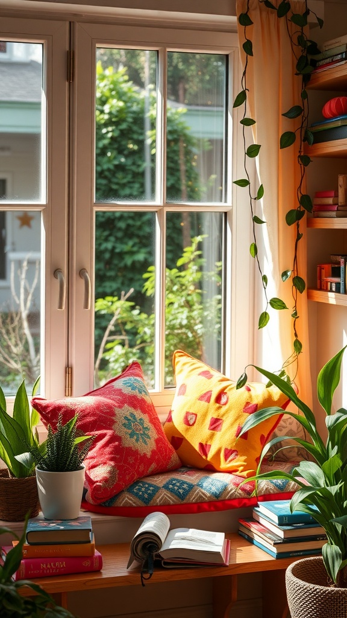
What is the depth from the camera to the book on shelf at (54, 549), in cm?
205.1
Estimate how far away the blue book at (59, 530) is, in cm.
205.3
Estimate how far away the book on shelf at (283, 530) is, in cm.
224.8
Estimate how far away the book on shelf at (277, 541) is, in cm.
225.2
